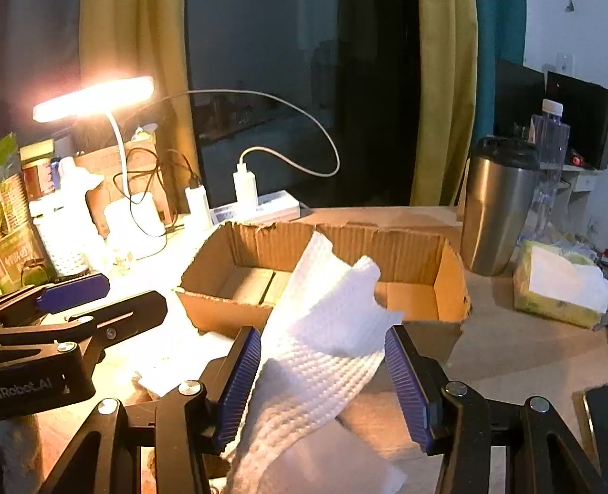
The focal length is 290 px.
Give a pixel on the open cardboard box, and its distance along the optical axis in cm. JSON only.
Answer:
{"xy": [451, 286], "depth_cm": 25.6}

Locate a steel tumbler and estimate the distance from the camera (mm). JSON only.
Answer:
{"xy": [498, 210], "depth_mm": 280}

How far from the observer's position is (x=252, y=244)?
35.9 centimetres

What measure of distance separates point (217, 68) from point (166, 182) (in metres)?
0.37

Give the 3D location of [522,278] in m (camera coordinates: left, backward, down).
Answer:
(-0.250, -0.268, 0.035)

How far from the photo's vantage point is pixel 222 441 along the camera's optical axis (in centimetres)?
6.6

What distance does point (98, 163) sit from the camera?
1.304ft

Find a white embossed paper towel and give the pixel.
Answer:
(322, 324)

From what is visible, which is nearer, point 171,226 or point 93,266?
point 93,266

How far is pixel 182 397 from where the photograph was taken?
7.0cm

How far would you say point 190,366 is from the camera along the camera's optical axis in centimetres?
21.2

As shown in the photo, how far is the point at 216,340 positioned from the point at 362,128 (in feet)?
2.70

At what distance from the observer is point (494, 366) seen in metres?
0.22

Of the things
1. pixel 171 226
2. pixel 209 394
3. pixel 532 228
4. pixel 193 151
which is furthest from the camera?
pixel 193 151

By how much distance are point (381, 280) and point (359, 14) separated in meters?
0.84

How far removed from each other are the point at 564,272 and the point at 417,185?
0.69 meters

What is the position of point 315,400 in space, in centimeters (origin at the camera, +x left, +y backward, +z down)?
(-0.4, -11.5, 6.6)

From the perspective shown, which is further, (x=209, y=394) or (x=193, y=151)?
(x=193, y=151)

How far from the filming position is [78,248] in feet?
1.23

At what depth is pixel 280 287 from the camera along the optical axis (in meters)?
0.34
